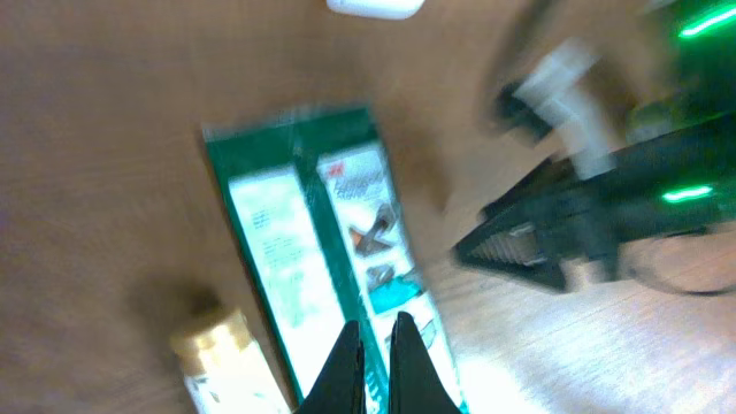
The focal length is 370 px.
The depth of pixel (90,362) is 25.2 centimeters.
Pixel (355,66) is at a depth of 33.5 centimeters.
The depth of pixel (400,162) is 34.4 centimeters.
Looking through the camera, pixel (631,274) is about 43.9 centimeters away.
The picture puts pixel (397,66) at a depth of 35.0 centimeters.
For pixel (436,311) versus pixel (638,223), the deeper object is pixel (436,311).
